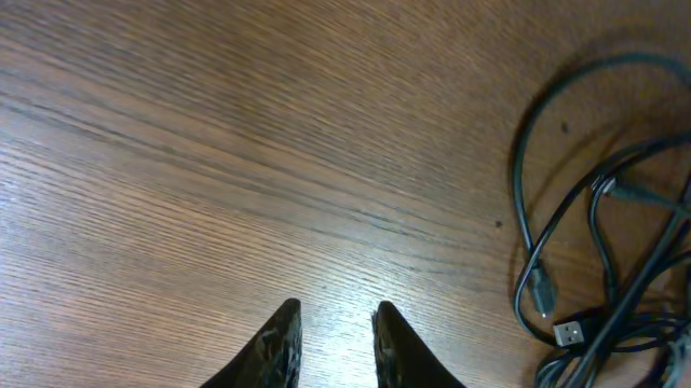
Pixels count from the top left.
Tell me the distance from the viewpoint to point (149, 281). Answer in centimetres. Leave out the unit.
14.7
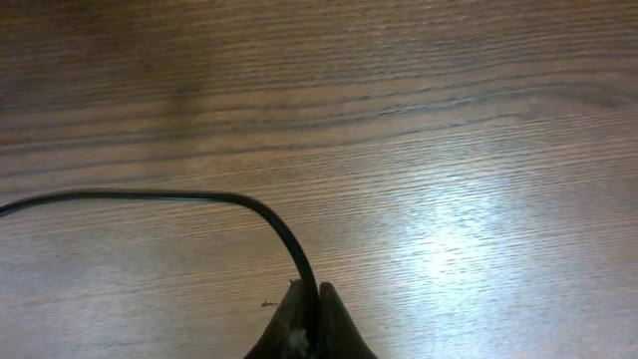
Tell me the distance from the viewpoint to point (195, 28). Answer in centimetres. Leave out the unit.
13.4
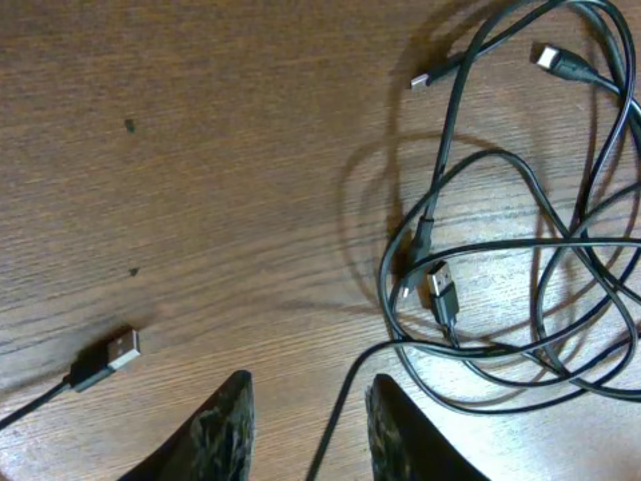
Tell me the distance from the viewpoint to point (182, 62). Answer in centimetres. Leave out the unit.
15.4
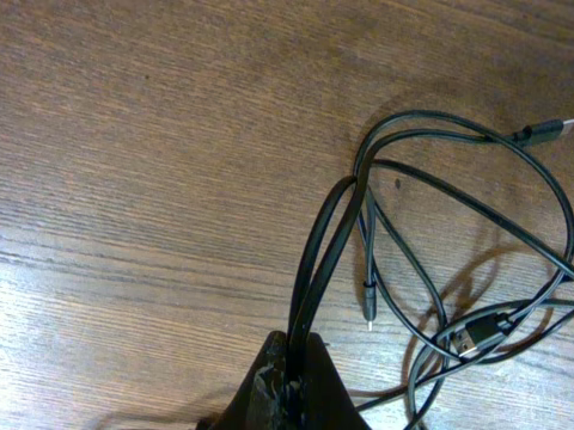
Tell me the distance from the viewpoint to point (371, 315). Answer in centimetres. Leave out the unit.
20.9
